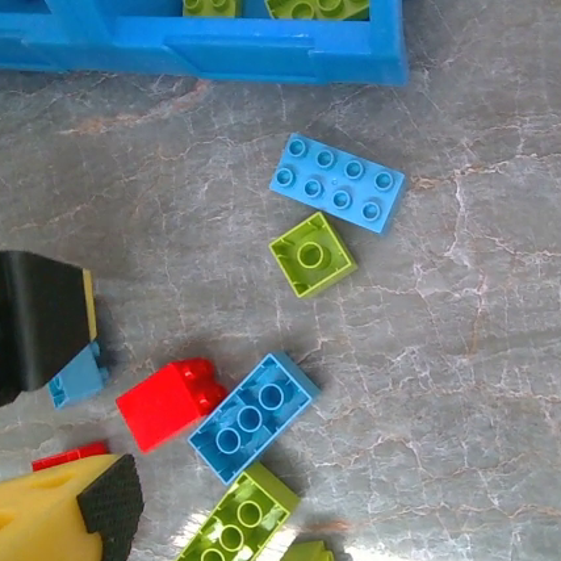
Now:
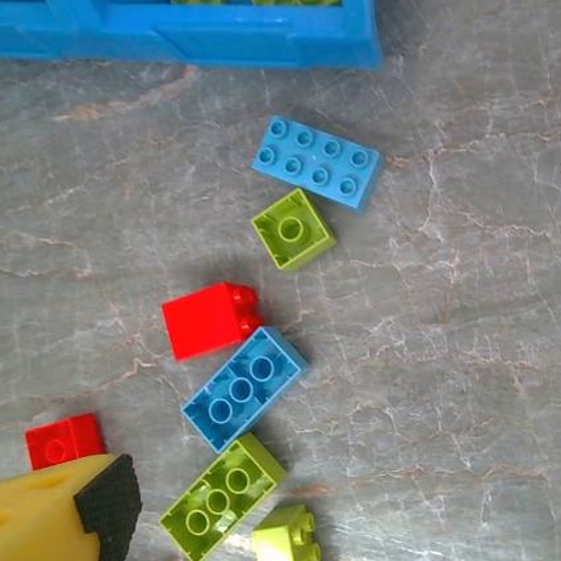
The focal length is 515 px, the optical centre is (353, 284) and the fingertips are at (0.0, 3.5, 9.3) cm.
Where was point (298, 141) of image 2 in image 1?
[319, 161]
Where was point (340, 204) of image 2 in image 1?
[363, 228]
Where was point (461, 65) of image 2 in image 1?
[490, 80]
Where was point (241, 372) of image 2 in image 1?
[249, 400]
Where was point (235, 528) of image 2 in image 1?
out of view
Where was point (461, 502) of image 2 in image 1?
[488, 542]
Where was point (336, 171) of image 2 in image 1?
[359, 194]
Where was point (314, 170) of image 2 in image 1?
[335, 192]
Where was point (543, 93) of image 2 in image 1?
out of view
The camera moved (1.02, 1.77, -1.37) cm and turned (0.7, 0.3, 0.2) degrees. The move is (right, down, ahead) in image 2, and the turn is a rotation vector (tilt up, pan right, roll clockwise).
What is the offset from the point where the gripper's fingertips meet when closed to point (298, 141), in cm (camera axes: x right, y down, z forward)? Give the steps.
Same point in image 1: (319, 161)
Lens distortion: small
With the camera's turn undone = (319, 161) rotated by (-0.7, -0.3, -0.2) degrees = (316, 168)
Shift in y = 168 - 141 = 27 px
Pixels from centre = 168 - 284 = -116 px
Depth = (focal length × move down - pixels from centre × move ahead) / shift = (515 × 1.77 - (-116) × (-1.37)) / 27 = (911.55 - 158.92) / 27 = 752.63 / 27 = 27.9 cm
Right of the camera = (x - centre x) × depth / focal length = (298 - 353) × 27.9 / 515 = -3.0 cm
Down from the camera = (y - centre y) × depth / focal length = (141 - 284) × 27.9 / 515 = -7.7 cm
From the fingertips = (right, down, depth) - fingertips = (-3.0, -7.7, 27.9) - (0.0, 3.5, 9.3) = (-3.0, -11.2, 18.6) cm
Is that point where the fingertips would close? no
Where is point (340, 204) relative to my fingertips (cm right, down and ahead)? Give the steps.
Same point in image 1: (363, 228)
Lens distortion: small
With the camera's turn undone = (363, 228) rotated by (-0.7, -0.3, -0.2) degrees = (360, 234)
Shift in y = 234 - 204 = 30 px
Pixels from centre = 234 - 284 = -50 px
Depth = (focal length × move down - pixels from centre × move ahead) / shift = (515 × 1.77 - (-50) × (-1.37)) / 30 = (911.55 - 68.5) / 30 = 843.05 / 30 = 28.1 cm
Right of the camera = (x - centre x) × depth / focal length = (340 - 353) × 28.1 / 515 = -0.7 cm
Down from the camera = (y - centre y) × depth / focal length = (204 - 284) × 28.1 / 515 = -4.4 cm
From the fingertips = (right, down, depth) - fingertips = (-0.7, -4.4, 28.1) - (0.0, 3.5, 9.3) = (-0.7, -7.9, 18.8) cm
Is that point where the fingertips would close? no
